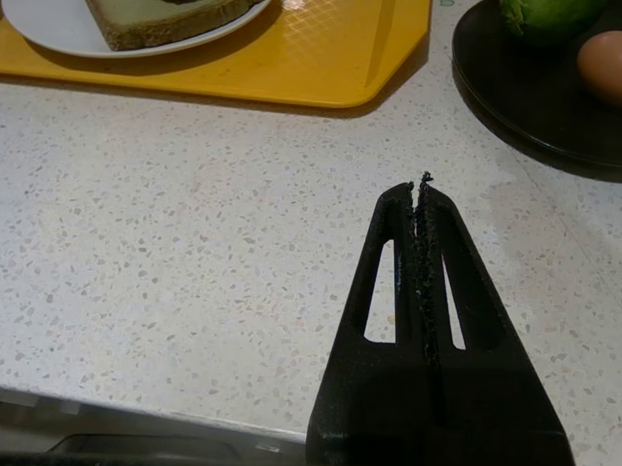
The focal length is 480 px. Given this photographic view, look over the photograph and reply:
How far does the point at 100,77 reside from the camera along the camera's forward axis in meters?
0.328

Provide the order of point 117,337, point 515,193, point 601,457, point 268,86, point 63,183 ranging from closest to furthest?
point 601,457 < point 117,337 < point 515,193 < point 63,183 < point 268,86

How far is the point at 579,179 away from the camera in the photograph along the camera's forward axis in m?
0.269

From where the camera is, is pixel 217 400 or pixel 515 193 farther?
pixel 515 193

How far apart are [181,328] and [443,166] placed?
0.555ft

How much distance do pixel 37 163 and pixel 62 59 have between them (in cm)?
9.4

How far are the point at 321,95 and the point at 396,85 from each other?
53 millimetres

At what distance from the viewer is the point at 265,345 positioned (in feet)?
0.739

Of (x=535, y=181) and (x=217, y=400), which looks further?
(x=535, y=181)

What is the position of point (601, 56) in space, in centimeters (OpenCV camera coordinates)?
(17.8, -10.9, 27.1)

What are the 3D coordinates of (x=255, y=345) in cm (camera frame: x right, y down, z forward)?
(-2.5, 5.2, 22.5)

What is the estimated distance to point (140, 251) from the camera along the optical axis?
0.260 meters

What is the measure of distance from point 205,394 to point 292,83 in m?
0.205

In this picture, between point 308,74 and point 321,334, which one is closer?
point 321,334

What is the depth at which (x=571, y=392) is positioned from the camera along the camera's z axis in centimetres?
20.2

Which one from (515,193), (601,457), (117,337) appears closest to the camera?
(601,457)

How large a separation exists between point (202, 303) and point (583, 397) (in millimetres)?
182

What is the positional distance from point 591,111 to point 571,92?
0.020 metres

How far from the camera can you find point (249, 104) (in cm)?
31.8

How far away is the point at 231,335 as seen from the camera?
230mm

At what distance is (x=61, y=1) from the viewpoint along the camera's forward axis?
379 mm

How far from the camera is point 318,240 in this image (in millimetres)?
255

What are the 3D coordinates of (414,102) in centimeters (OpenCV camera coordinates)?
(6.9, -8.7, 31.3)
